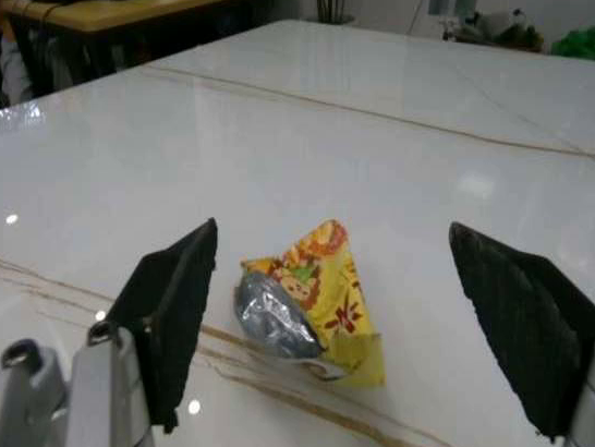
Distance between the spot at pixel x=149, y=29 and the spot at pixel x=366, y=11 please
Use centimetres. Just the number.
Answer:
151.2
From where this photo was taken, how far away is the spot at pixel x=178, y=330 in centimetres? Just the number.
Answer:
9.3
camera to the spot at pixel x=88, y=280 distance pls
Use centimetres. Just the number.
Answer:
25.0
